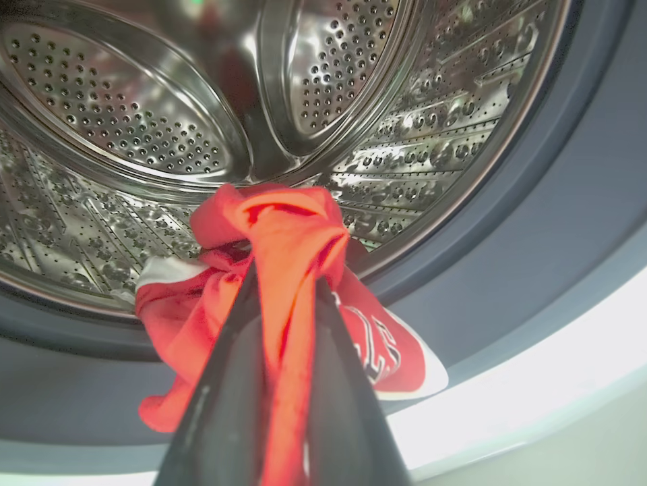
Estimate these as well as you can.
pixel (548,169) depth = 19cm.
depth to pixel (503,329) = 18cm.
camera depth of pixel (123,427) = 15cm.
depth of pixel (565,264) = 17cm.
